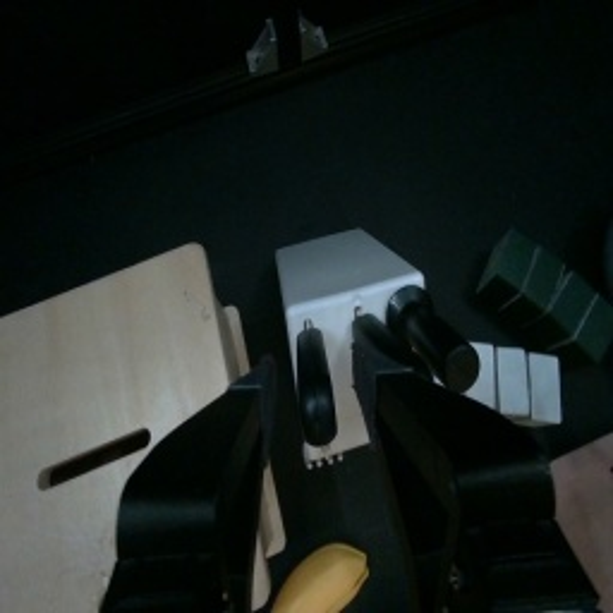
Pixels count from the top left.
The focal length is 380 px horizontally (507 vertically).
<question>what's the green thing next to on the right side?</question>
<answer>the green block is next to a white segmented block.</answer>
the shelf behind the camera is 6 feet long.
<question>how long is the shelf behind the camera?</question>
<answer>the shelf is 6 feet long.</answer>
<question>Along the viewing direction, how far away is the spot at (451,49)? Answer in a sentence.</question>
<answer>In camera coordinates, the spot at (451,49) has a depth of 367 millimetres.</answer>
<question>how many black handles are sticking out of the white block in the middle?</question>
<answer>three handles</answer>
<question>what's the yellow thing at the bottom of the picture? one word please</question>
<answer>banana</answer>
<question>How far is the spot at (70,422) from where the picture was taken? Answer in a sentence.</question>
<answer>The z-distance from the camera to the spot at (70,422) is 195 millimetres.</answer>
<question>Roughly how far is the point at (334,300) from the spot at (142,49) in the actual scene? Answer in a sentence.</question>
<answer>The actual distance between the point at (334,300) and the spot at (142,49) is close to 249 millimetres.</answer>
